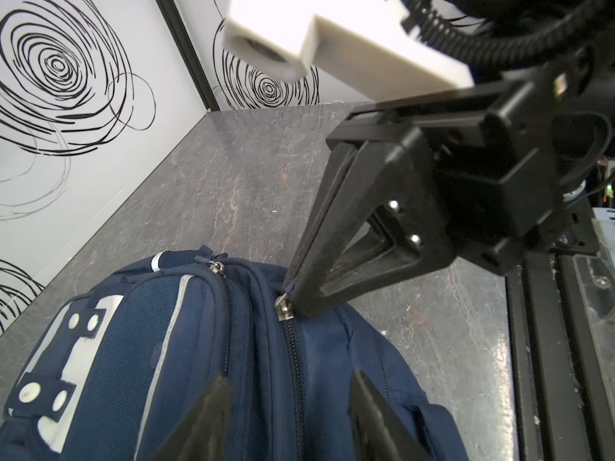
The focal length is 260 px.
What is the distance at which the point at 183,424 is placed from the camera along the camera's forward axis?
2.53 inches

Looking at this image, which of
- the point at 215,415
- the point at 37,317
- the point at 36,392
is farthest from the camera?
the point at 37,317

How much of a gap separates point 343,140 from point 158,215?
1.635ft

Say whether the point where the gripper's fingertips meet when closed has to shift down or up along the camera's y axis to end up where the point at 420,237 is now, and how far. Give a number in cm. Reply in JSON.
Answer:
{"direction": "up", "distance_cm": 4.9}

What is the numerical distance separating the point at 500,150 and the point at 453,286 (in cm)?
26.3

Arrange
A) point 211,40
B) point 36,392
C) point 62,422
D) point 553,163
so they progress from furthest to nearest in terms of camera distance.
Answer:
point 211,40 > point 36,392 > point 62,422 > point 553,163

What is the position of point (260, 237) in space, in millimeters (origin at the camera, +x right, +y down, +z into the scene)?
(-79, 12, 417)

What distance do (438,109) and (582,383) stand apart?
289 mm

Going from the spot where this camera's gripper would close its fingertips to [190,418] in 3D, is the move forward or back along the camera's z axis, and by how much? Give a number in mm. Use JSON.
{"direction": "back", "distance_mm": 26}

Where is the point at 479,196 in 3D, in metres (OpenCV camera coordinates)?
(0.062, -0.011, 0.099)

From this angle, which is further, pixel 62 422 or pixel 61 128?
pixel 61 128

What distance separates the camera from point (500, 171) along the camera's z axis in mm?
89

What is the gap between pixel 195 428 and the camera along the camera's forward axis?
63mm

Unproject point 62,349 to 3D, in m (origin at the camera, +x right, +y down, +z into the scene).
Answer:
(-0.241, 0.109, 0.234)

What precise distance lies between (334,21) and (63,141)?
2.148 feet

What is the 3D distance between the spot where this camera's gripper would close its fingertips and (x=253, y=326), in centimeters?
6.2

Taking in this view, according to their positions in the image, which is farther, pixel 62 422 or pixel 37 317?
pixel 37 317

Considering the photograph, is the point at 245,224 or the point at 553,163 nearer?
the point at 553,163

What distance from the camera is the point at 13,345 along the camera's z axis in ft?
1.257

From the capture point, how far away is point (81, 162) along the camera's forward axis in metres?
0.521

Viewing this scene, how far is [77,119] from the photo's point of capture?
50.7cm

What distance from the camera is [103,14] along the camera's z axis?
1.733 feet

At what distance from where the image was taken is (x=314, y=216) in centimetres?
13.0

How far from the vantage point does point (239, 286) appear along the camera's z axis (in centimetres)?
16.7

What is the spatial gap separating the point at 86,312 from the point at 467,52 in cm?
34.8

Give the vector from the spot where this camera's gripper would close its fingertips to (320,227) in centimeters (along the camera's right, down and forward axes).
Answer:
(1.3, -5.4, 3.5)

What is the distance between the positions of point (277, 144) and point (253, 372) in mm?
508
